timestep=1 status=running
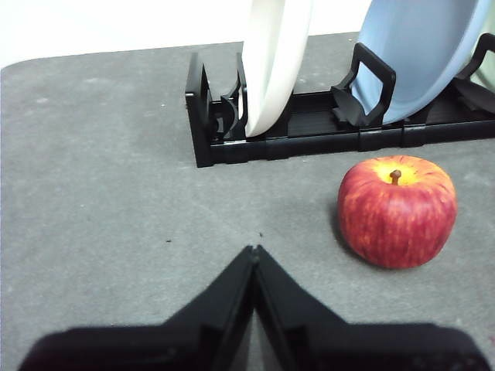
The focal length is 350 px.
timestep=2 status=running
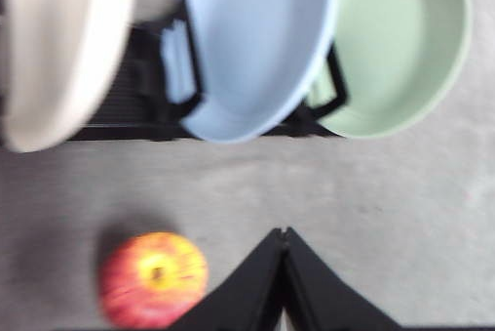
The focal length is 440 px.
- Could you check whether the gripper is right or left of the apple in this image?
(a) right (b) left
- a
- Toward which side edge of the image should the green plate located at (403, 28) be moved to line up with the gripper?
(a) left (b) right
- a
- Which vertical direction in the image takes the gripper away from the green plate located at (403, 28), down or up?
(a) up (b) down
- b
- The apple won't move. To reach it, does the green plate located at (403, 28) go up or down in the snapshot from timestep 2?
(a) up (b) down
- b
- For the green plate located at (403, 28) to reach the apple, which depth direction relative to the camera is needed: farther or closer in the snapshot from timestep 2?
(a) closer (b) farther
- a
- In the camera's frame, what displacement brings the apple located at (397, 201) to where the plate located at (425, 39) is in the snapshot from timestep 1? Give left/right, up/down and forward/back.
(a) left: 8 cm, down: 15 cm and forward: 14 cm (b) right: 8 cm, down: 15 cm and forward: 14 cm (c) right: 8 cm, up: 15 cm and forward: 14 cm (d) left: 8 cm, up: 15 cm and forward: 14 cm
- c
